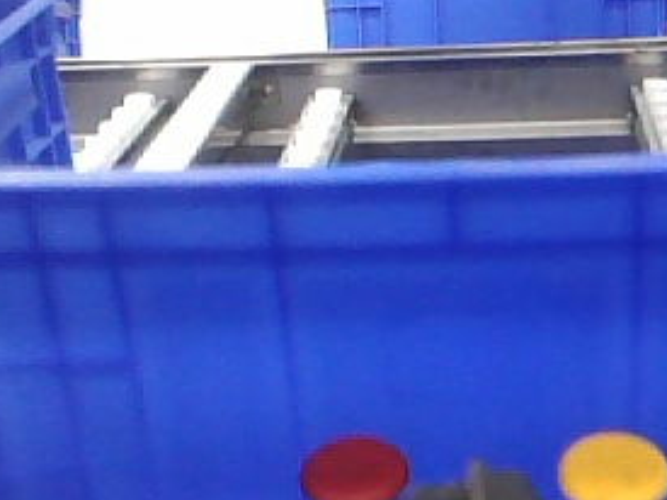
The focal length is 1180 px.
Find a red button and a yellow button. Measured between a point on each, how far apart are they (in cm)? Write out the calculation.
Red button: at (352, 474), depth ≈ 40.8 cm
Yellow button: at (617, 476), depth ≈ 39.7 cm
Gap across the image ≈ 8.9 cm
Depth gap = 40.8 - 39.7 = 1.1 cm
Straight-line distance = sqrt(gap across the image^2 + depth gap^2) = sqrt(8.9^2 + 1.1^2) = 9.0 cm
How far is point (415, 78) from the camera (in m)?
1.05
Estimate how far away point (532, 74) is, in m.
1.05
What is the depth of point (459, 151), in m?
1.05
